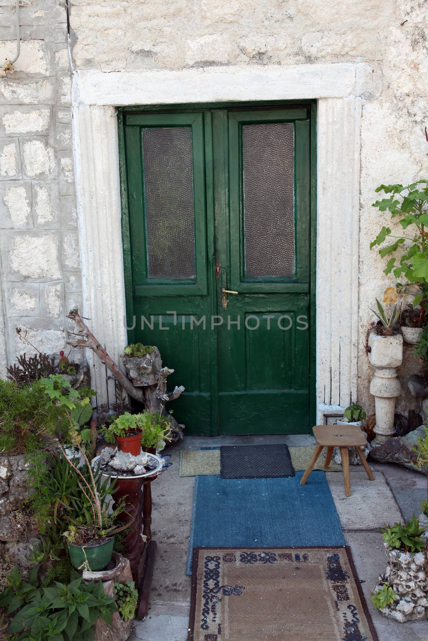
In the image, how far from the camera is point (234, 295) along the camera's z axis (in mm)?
5023

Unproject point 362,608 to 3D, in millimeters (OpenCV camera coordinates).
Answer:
(759, 1475, 3107)

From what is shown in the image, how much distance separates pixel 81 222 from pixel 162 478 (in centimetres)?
207

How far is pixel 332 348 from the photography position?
4824 millimetres

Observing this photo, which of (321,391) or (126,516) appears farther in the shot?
(321,391)

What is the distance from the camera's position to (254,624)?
9.91 ft

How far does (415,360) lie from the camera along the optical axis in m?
4.80

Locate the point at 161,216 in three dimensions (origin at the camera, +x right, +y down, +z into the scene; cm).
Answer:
(-43, -85, 496)

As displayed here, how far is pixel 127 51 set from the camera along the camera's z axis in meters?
4.56

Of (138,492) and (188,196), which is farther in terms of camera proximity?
(188,196)

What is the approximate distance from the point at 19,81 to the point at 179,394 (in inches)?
107

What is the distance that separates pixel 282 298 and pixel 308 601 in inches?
97.4

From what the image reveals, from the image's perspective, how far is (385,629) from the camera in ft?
9.83

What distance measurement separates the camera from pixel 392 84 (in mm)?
4500

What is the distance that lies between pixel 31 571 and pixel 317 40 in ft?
13.1

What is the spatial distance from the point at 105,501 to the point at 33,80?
3187 mm

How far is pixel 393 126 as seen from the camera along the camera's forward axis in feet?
14.9

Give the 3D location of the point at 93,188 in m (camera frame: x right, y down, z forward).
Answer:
(-0.93, -1.02, 4.71)

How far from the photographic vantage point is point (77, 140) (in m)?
4.67

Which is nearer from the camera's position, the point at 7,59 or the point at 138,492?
the point at 138,492

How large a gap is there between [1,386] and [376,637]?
2302 mm
